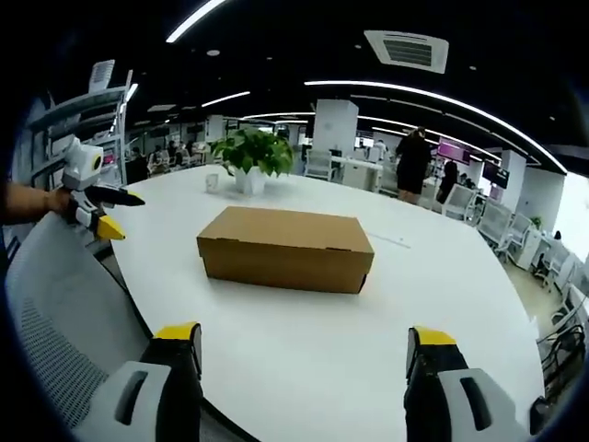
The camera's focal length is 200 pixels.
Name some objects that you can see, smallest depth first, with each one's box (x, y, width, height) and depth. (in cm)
- white desk: [110, 166, 434, 276], 20.7 cm
- brown cardboard box: [197, 206, 177, 88], 29.8 cm
- green potted plant: [213, 130, 80, 65], 70.2 cm
- white cup: [205, 173, 14, 20], 82.0 cm
- white office chair: [442, 184, 34, 38], 196.7 cm
- white office chair: [379, 163, 19, 34], 288.8 cm
- white desk: [332, 157, 51, 35], 304.4 cm
- white office chair: [304, 149, 29, 32], 331.1 cm

